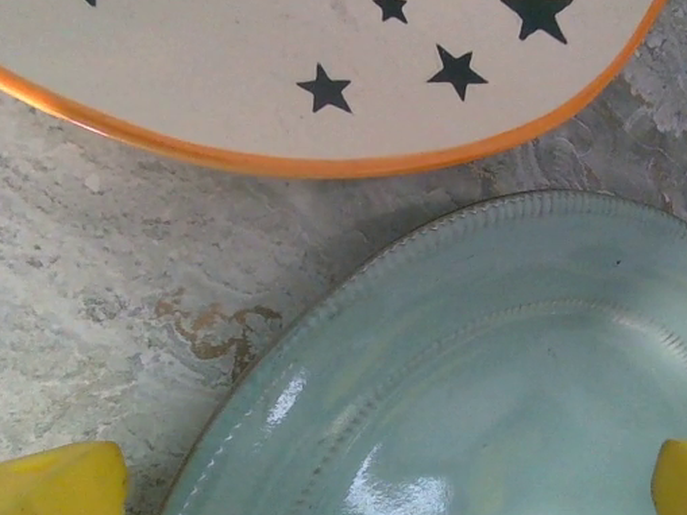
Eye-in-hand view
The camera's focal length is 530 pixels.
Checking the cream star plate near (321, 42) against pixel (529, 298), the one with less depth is the cream star plate near (321, 42).
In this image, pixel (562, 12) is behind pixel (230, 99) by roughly 2.9 cm.
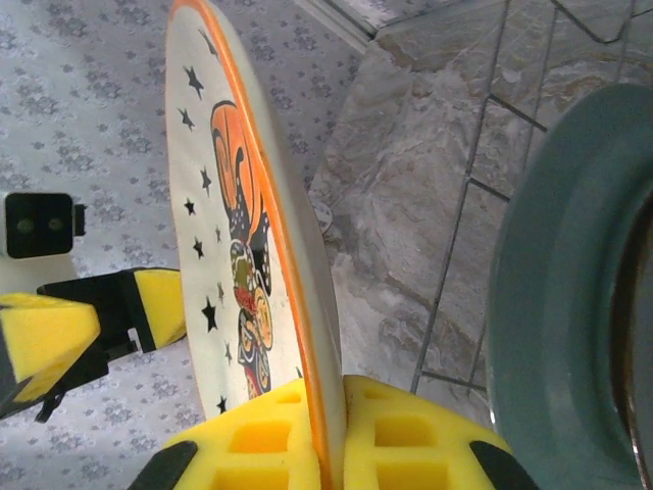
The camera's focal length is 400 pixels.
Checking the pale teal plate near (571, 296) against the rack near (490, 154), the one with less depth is the pale teal plate.
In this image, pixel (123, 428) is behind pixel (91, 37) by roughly 16.3 cm.
